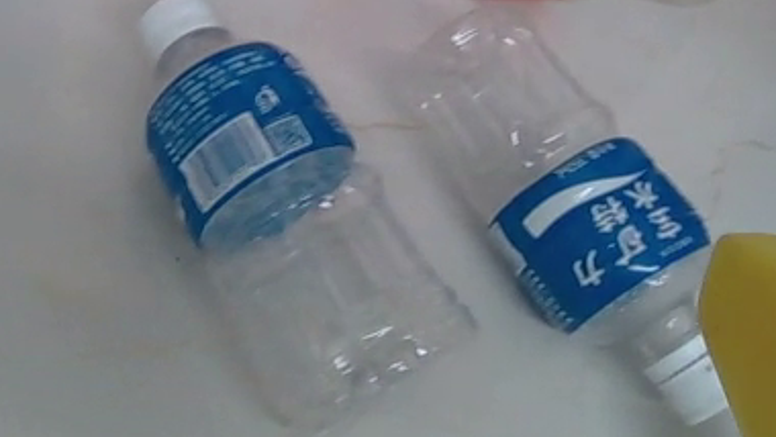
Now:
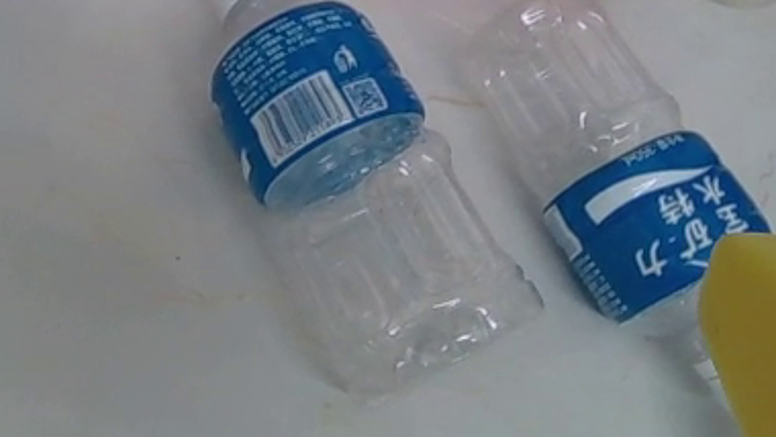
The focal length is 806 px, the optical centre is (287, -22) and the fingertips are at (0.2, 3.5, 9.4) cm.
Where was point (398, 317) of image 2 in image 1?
[332, 351]
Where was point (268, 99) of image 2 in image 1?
[195, 144]
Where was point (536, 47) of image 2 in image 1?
[471, 66]
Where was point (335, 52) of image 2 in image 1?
[258, 92]
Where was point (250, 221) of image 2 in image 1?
[188, 266]
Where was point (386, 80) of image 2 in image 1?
[311, 116]
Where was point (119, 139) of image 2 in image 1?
[56, 195]
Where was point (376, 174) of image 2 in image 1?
[304, 211]
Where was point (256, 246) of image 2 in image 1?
[195, 290]
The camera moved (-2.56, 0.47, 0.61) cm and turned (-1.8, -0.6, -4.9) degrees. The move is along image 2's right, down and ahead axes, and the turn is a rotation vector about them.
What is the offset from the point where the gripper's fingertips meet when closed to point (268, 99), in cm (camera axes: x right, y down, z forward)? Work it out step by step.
Same point in image 1: (195, 144)
Lens distortion: small
Without the rotation = (195, 144) rotated by (1.8, 0.6, 4.9) degrees = (191, 110)
Disparity in x = 191 - 268 = -77 px
Pixels from centre = 191 - 287 = -96 px
Depth = (focal length * move right - pixels from centre * move ahead) / disparity = (806 * (-2.56) - (-96) * 0.61) / (-77) = (-2063.36 - (-58.56)) / (-77) = -2004.8 / (-77) = 26.0 cm
Right of the camera = (x - centre x) * depth / focal length = (268 - 287) * 26.0 / 806 = -0.6 cm
Down from the camera = (y - centre y) * depth / focal length = (99 - (-22)) * 26.0 / 806 = 3.9 cm
From the fingertips = (right, down, depth) - fingertips = (-0.6, 3.9, 26.0) - (0.2, 3.5, 9.4) = (-0.8, 0.4, 16.6) cm
Would closing now pinch that exact spot? no
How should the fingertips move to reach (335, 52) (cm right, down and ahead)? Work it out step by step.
Same point in image 1: (258, 92)
Lens distortion: small
Without the rotation = (258, 92) rotated by (1.8, 0.6, 4.9) degrees = (258, 64)
Disparity in x = 258 - 335 = -77 px
Pixels from centre = 258 - 287 = -29 px
Depth = (focal length * move right - pixels from centre * move ahead) / disparity = (806 * (-2.56) - (-29) * 0.61) / (-77) = (-2063.36 - (-17.69)) / (-77) = -2045.67 / (-77) = 26.6 cm
Right of the camera = (x - centre x) * depth / focal length = (335 - 287) * 26.6 / 806 = 1.6 cm
Down from the camera = (y - centre y) * depth / focal length = (52 - (-22)) * 26.6 / 806 = 2.4 cm
From the fingertips = (right, down, depth) - fingertips = (1.6, 2.4, 26.6) - (0.2, 3.5, 9.4) = (1.4, -1.1, 17.2) cm
Would closing now pinch that exact spot? no
